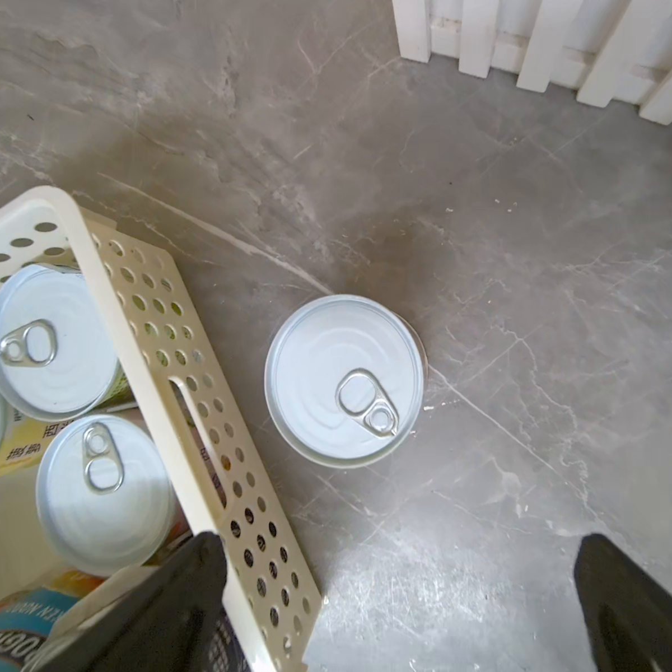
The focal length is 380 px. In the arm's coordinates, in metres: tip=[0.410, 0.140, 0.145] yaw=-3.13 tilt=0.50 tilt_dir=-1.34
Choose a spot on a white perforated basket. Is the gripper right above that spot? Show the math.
White perforated basket: at (29, 236)
Going straight down, the gripper lands at: (417, 431)
Gap right in the picture: about -0.191 m
Gap up in the picture: about 0.099 m
Picture right, in the arm's axes = (cos(yaw), sin(yaw)) = (cos(-3.13), sin(-3.13)) = (-1.000, -0.012)
Picture up, in the arm's axes = (-sin(yaw), cos(yaw)) = (0.012, -1.000)
Move = gap right * picture right + gap up * picture up = -0.191 * (-1.000, -0.012) + 0.099 * (0.012, -1.000) = (0.192, -0.097) m
New position = tip + move = (0.410, 0.140) + (0.192, -0.097) = (0.602, 0.043) m
Distance to move = sqrt(0.192^2 + (-0.097)^2) = 0.215 m
Lined up (within 0.02 m)? 0.215 >= 0.02, so no
